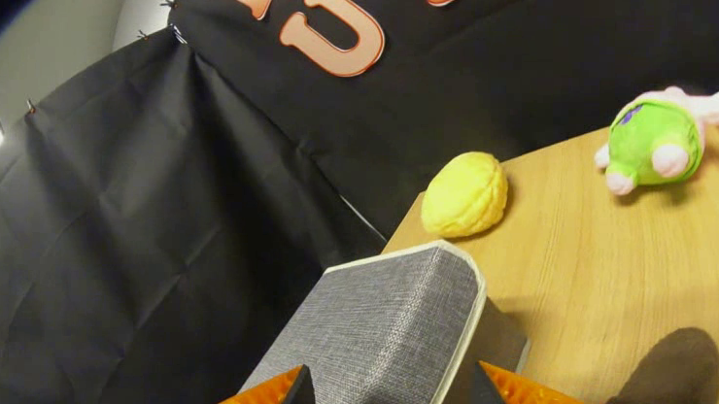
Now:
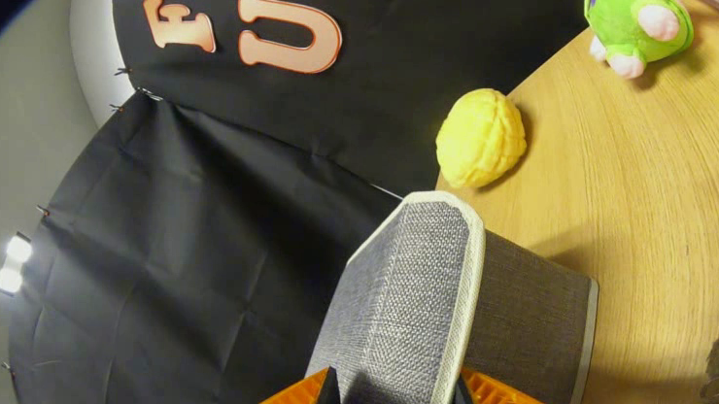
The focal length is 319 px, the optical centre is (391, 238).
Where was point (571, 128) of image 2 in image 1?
[547, 214]
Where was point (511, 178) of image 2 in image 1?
[478, 239]
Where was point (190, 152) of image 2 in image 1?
[188, 104]
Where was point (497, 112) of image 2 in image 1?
[492, 181]
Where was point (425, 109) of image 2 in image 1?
[417, 146]
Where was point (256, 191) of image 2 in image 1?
[231, 164]
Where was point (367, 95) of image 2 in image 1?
[377, 114]
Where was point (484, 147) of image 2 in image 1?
[469, 207]
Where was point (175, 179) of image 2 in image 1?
[163, 123]
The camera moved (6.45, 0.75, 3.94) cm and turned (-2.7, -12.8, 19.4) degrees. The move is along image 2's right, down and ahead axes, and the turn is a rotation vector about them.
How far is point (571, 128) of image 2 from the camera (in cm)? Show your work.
In image 1: (547, 214)
Lens distortion: too large to triangulate
Depth ≈ 32.5 cm
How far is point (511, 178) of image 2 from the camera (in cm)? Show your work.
In image 1: (478, 239)
Lens distortion: too large to triangulate
Depth ≈ 42.7 cm
